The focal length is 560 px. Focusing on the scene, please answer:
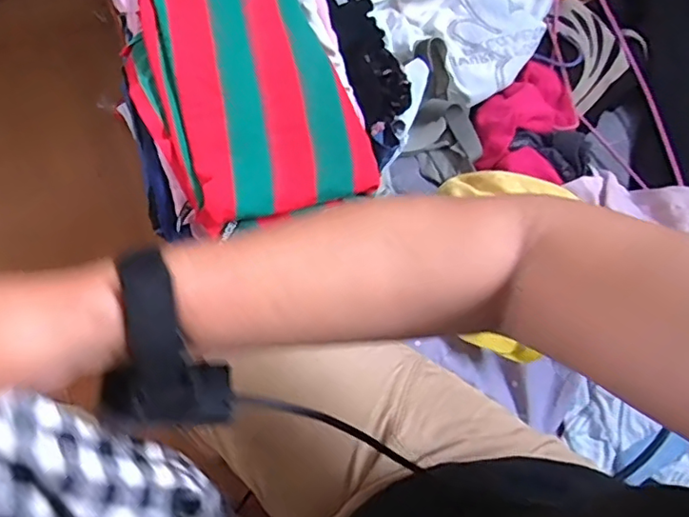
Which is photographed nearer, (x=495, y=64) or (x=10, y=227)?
(x=495, y=64)

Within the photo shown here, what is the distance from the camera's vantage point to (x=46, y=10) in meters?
1.130

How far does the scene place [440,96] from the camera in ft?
2.243

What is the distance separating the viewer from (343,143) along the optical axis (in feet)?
1.635

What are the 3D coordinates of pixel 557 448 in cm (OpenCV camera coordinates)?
(17.1, 15.2, 49.3)

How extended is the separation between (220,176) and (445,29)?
0.410 meters

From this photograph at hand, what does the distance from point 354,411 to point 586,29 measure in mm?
597

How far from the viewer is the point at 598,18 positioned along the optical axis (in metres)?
0.749

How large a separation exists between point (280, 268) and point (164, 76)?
1.039 feet

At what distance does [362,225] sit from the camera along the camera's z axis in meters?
0.286

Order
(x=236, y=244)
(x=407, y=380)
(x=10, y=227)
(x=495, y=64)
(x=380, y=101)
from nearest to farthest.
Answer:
1. (x=236, y=244)
2. (x=407, y=380)
3. (x=380, y=101)
4. (x=495, y=64)
5. (x=10, y=227)

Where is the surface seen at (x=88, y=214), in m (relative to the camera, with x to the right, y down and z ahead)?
(-0.534, -0.092, 1.124)

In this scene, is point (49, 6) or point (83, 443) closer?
point (83, 443)

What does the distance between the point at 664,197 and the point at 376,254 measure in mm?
540

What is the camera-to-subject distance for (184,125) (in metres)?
0.493

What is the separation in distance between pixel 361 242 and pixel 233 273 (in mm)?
65

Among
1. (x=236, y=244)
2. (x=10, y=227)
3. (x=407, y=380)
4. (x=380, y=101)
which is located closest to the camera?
(x=236, y=244)

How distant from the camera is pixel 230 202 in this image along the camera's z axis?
486 mm

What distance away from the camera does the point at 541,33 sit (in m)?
0.701

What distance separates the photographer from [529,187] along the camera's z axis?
0.592m

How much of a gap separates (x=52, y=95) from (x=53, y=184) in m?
0.194

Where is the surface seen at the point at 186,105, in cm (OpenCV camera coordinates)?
(-14.6, -14.1, 49.2)
